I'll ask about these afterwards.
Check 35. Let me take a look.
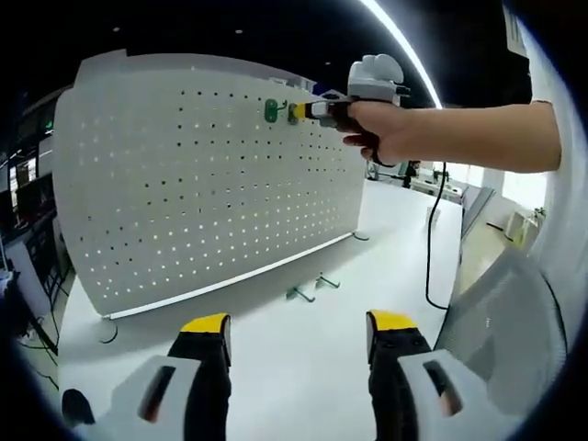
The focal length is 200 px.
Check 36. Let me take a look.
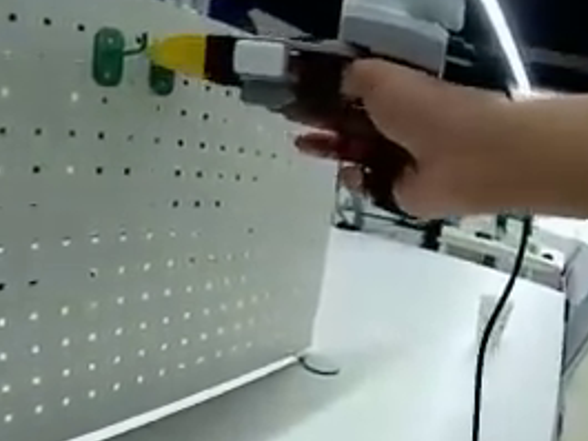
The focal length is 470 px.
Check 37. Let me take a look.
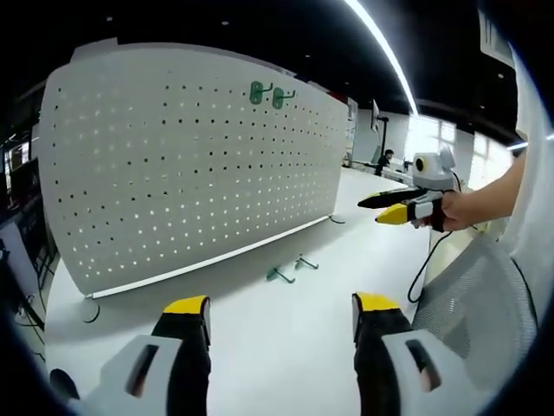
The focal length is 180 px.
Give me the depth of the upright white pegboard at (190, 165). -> 246 millimetres.
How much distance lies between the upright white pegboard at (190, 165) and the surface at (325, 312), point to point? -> 306 millimetres.
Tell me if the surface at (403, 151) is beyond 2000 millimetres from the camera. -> Yep.
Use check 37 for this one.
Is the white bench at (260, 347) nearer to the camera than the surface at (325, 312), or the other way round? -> The white bench at (260, 347).
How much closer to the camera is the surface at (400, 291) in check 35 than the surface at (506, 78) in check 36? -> 5043 millimetres.
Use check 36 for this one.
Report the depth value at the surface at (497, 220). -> 3923 millimetres.
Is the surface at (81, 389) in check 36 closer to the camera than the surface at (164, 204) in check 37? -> Nope.
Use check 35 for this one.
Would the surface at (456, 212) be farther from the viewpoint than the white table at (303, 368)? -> Yep.
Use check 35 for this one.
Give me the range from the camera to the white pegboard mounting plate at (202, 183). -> 263 millimetres.
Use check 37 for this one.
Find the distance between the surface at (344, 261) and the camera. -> 381 millimetres.
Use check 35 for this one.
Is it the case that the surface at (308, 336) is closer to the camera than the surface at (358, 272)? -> Yep.
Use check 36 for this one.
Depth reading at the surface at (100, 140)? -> 314 millimetres.
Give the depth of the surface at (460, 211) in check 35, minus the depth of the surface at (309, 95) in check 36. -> 840 millimetres.
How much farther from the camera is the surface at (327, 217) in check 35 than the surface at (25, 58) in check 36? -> 242 millimetres.
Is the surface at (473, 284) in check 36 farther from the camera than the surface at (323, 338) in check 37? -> Yep.
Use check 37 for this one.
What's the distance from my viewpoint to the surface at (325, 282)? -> 316 millimetres.
